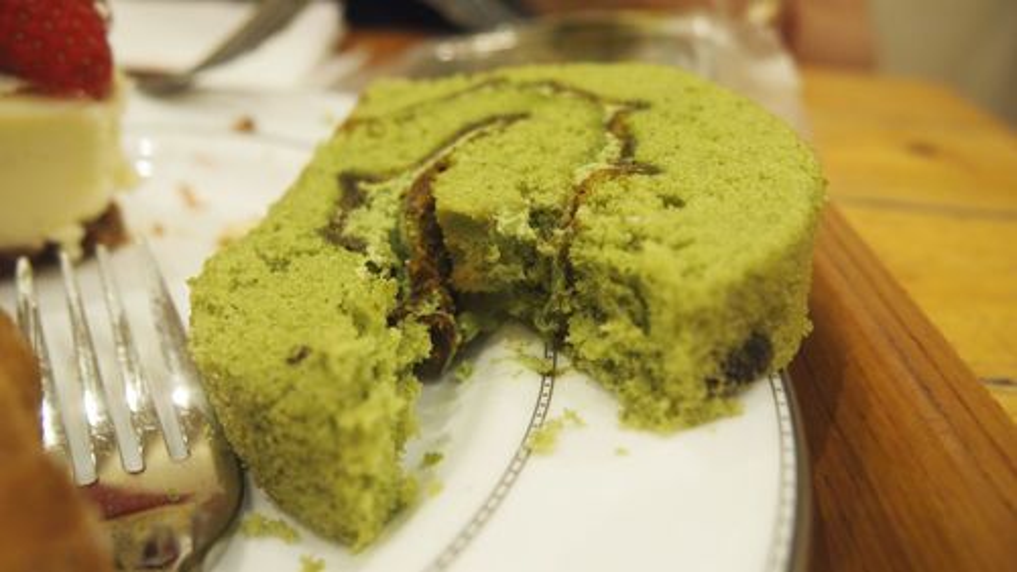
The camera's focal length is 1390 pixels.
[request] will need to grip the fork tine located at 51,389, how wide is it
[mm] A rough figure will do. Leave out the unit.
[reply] 3
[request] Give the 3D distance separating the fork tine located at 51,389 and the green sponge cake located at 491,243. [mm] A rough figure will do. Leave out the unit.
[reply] 64
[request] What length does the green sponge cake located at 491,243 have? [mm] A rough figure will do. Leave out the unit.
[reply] 86
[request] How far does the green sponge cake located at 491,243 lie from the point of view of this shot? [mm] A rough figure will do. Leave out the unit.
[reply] 194
